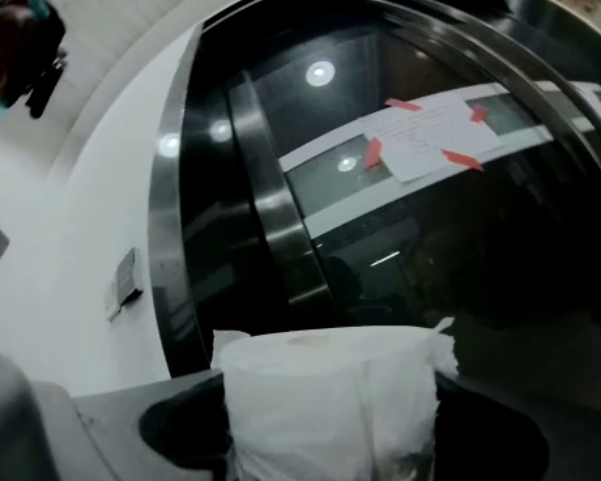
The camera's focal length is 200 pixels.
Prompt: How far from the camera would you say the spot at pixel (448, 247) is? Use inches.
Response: 12.0

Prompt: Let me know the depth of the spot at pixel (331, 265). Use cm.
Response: 37.9

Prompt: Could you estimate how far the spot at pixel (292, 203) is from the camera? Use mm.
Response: 448

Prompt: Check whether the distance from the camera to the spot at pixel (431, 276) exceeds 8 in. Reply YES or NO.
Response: YES

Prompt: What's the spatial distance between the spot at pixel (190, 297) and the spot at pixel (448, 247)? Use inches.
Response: 16.1

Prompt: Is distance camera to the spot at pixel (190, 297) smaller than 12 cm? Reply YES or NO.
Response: NO

